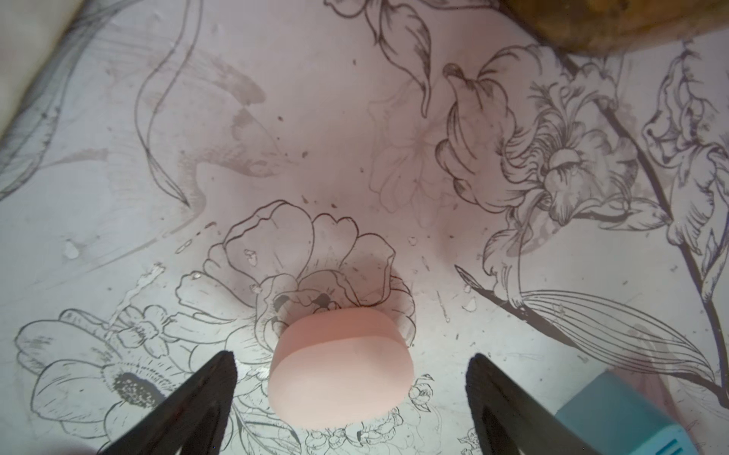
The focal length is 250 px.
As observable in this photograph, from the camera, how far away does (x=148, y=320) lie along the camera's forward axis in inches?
4.30

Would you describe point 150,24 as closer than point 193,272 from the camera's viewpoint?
Yes

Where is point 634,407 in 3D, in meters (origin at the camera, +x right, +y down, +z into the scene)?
(0.155, 0.095, 0.141)

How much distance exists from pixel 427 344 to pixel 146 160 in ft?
0.479

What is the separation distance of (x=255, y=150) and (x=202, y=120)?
0.020m

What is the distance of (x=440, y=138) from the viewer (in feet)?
0.352

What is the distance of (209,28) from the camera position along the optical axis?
0.087 m

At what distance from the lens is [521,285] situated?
133 mm

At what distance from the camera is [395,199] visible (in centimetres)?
11.1

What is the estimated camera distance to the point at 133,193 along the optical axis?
0.096 meters

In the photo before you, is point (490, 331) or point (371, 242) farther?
point (490, 331)

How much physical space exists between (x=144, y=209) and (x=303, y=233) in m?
0.060

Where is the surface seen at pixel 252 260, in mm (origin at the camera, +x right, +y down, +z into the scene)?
(-43, 15, 109)

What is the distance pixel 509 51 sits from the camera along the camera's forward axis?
0.336ft

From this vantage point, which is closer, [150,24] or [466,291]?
[150,24]

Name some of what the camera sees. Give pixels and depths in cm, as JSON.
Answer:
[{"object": "pink bluetooth headset case", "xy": [341, 365], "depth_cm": 9.8}]

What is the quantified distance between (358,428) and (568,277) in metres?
0.137

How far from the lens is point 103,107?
0.088 metres
